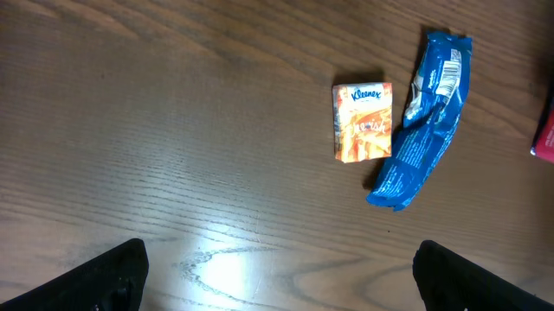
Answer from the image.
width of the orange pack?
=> 5.5 centimeters.
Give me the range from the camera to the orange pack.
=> 25.9 centimeters.
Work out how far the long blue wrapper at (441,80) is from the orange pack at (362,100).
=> 8.3 centimeters.
